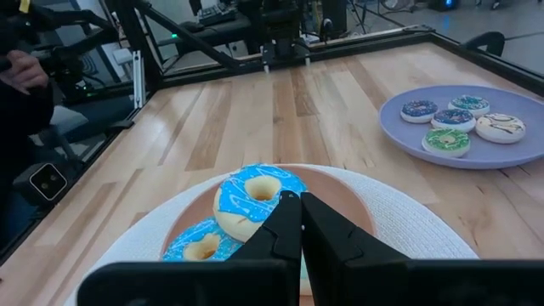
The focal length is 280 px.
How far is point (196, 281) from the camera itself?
3.5cm

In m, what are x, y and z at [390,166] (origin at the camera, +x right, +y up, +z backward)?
(0.150, -0.016, -0.348)

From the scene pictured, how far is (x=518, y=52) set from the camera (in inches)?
93.45

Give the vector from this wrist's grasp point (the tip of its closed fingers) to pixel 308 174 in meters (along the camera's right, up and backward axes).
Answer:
(0.032, -0.006, -0.216)

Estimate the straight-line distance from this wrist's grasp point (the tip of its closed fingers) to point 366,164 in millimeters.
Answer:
273

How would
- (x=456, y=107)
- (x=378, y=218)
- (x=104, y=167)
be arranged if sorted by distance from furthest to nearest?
(x=104, y=167) > (x=456, y=107) > (x=378, y=218)

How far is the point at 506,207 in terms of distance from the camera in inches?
10.55

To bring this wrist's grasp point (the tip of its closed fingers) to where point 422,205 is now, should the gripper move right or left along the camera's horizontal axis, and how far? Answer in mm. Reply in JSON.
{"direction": "right", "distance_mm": 147}

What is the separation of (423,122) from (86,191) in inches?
20.24

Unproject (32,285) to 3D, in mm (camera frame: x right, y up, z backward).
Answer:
(-255, -140, -291)

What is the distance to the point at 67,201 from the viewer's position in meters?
0.404

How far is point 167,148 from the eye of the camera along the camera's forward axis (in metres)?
0.485

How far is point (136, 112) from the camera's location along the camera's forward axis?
65.4cm

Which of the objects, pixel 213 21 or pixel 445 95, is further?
pixel 213 21

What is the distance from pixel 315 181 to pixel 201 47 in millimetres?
568

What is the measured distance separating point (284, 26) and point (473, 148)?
1.681 ft

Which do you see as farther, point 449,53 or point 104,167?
point 449,53

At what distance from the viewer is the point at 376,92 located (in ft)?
1.716

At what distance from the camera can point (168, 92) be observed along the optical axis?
2.424 ft

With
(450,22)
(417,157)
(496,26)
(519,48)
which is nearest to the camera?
(417,157)

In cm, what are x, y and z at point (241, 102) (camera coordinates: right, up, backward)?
(-6.6, 11.1, -59.7)

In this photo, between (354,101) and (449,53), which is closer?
(354,101)

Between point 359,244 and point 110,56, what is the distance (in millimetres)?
2237

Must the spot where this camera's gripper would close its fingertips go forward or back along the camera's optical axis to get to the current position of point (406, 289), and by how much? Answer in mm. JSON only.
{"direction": "back", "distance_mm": 73}

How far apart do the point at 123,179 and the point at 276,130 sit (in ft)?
0.841

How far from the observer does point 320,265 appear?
0.250ft

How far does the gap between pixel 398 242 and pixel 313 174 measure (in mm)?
113
